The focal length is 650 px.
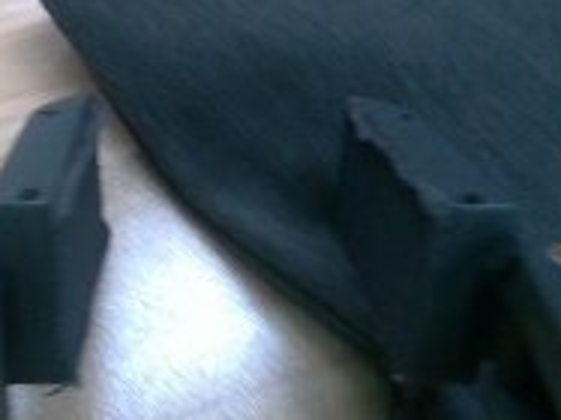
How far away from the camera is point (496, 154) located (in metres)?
0.111

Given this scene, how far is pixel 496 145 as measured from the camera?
112 mm

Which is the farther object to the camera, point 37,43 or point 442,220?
point 37,43

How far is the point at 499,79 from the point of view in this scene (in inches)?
4.70

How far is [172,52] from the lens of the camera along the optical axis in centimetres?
10.6

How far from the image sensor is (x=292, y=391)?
103 millimetres

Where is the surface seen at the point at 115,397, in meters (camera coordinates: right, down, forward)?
(-0.025, 0.028, 0.097)

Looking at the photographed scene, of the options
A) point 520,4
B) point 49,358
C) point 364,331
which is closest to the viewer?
point 49,358

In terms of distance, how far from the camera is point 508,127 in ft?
0.374

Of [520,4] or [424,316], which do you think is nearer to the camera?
[424,316]

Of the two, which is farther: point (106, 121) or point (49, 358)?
point (106, 121)

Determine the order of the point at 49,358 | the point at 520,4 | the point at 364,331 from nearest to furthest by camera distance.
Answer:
the point at 49,358, the point at 364,331, the point at 520,4

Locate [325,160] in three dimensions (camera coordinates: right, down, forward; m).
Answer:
(0.007, -0.008, 0.104)

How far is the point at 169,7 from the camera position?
112 millimetres

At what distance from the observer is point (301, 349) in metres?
0.106

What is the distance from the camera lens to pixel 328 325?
10.1 cm

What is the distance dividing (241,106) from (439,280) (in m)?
0.043

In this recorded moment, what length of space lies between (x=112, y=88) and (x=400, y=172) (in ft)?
0.162

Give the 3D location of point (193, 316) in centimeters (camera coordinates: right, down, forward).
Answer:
(-1.4, 1.7, 10.5)

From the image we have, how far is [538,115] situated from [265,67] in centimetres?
4.7
